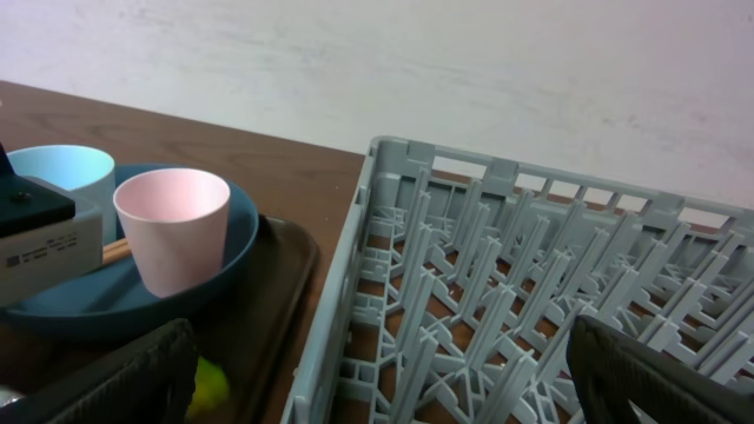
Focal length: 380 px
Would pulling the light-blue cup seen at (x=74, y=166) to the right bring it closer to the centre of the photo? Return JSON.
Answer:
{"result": "yes"}
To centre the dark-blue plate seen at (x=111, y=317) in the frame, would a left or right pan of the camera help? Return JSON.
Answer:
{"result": "left"}
